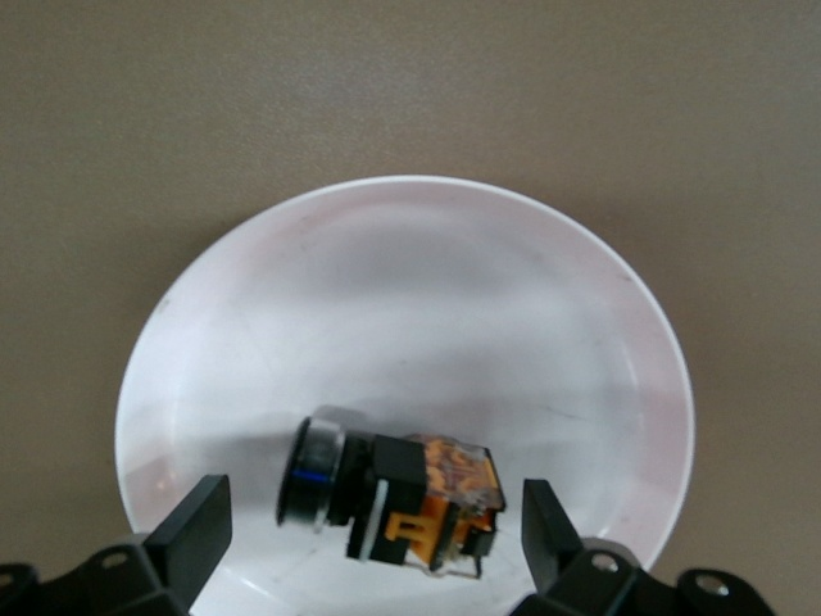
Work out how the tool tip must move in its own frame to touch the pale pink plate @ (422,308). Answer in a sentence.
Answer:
The fingertips will meet the pale pink plate @ (422,308) after a gripper-frame move of 1.4 cm to the right, 6.0 cm up and 0.8 cm forward.
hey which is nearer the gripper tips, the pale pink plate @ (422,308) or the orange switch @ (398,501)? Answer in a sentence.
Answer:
Of the pale pink plate @ (422,308) and the orange switch @ (398,501), the fingers are closer to the orange switch.
